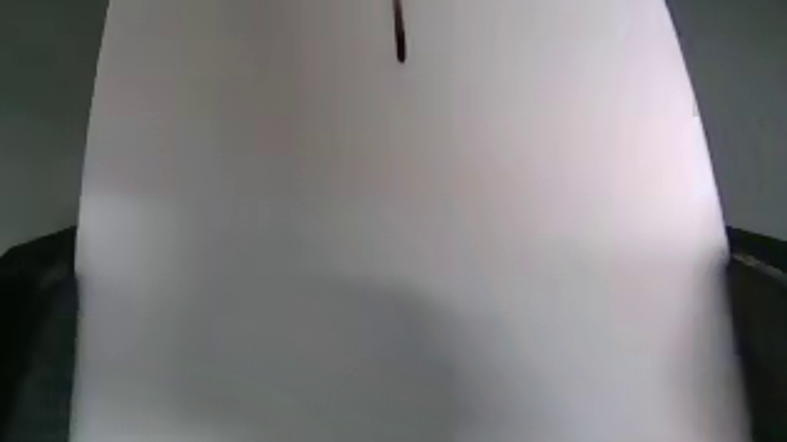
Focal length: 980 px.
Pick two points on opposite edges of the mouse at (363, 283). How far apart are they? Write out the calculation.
True span ≈ 5.5 cm
Endpoints: (80, 283), (721, 283)
Span in the image = 721 - 80 = 641 px
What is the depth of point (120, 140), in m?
0.089
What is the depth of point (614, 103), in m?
0.094
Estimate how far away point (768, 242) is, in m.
0.087
